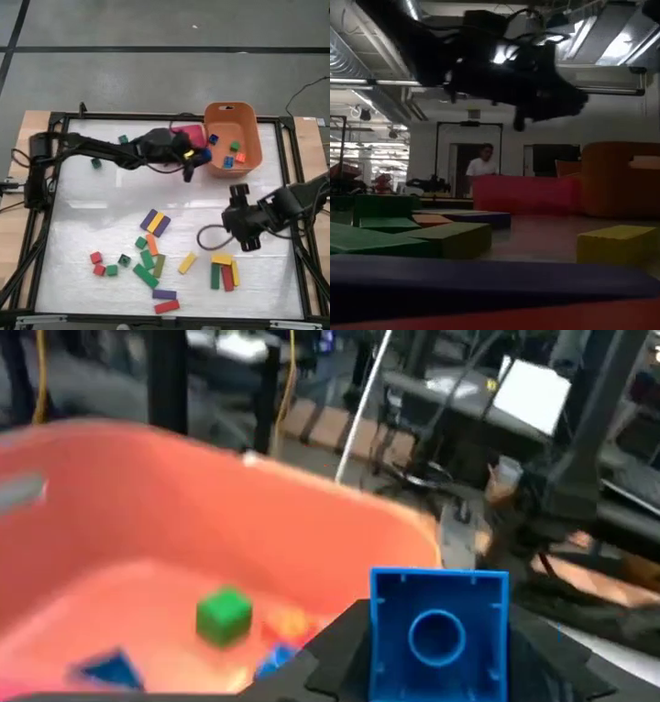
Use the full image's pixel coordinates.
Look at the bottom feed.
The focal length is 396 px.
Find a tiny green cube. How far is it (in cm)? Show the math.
Pixel: (222, 613)
Opposite edges: (224, 586), (224, 647)
Apparent size = 647 - 586 = 61 px
True size: about 4.5 cm
Depth = focal length * true size / apparent size = 396 * 4.5 / 61 = 29.2 cm
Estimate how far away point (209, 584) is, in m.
0.34
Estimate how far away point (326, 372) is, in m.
3.29
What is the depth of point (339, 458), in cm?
271.9
